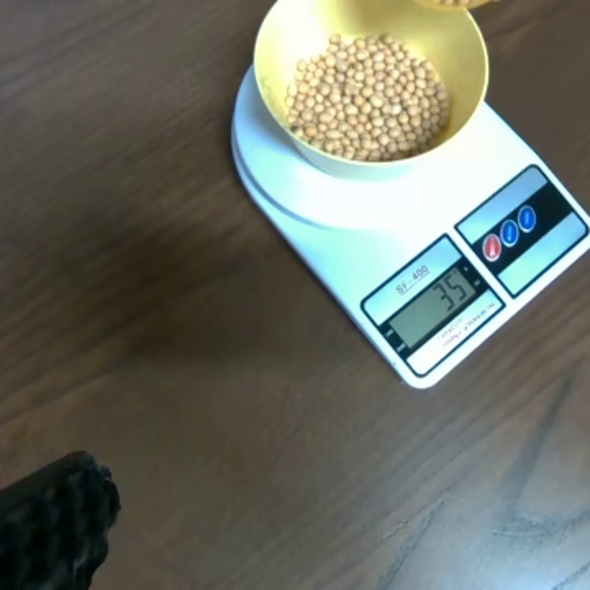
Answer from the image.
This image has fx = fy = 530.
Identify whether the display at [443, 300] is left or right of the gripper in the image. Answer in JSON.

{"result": "right"}

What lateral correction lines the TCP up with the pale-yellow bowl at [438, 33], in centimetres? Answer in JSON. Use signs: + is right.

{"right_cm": 4.1}

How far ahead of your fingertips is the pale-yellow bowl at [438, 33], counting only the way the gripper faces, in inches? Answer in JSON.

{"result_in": 10.3}

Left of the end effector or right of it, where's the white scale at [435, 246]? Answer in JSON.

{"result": "right"}

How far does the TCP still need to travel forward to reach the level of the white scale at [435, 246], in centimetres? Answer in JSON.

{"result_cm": 22.0}

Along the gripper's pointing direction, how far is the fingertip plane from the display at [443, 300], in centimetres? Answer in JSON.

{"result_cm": 20.2}

